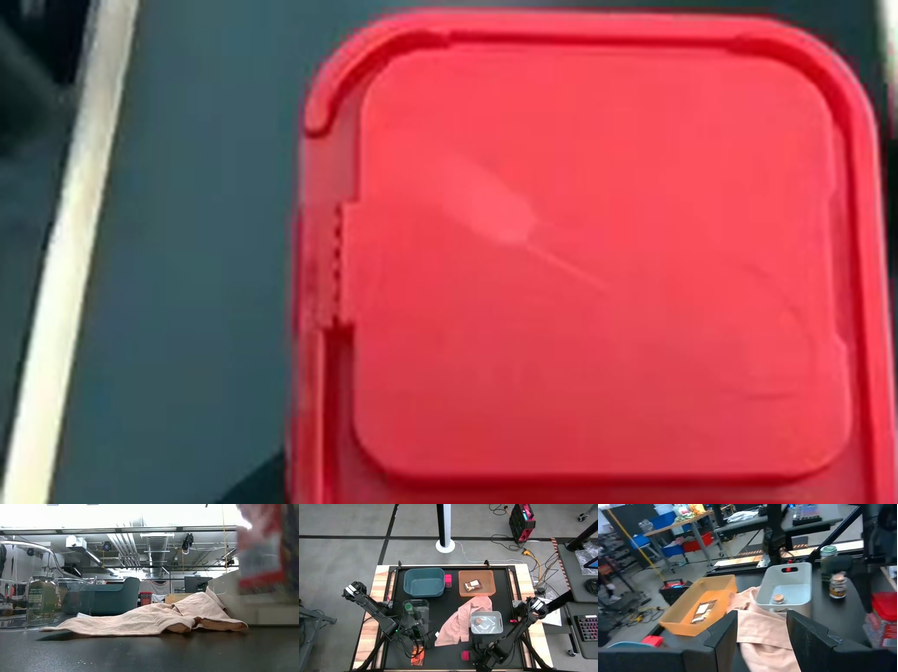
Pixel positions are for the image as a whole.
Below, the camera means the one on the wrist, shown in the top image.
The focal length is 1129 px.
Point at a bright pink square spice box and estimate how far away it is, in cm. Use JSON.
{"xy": [584, 391], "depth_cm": 8.5}
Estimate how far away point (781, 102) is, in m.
0.09
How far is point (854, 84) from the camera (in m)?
0.09
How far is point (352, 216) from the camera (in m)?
0.09
